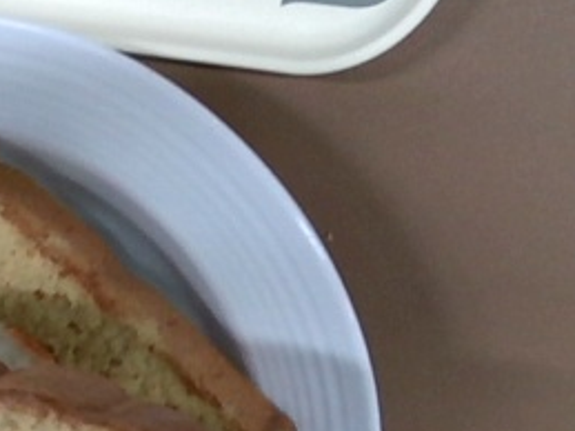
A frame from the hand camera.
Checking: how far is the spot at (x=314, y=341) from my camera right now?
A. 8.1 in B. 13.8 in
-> A
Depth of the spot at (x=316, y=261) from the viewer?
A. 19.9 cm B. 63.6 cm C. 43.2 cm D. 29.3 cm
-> A
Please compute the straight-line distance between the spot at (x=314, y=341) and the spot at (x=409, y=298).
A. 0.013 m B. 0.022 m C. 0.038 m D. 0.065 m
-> C
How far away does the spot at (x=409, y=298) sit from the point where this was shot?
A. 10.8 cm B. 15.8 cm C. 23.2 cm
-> C
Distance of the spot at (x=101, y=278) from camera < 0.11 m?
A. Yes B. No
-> B
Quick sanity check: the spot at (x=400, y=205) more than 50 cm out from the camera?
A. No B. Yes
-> A
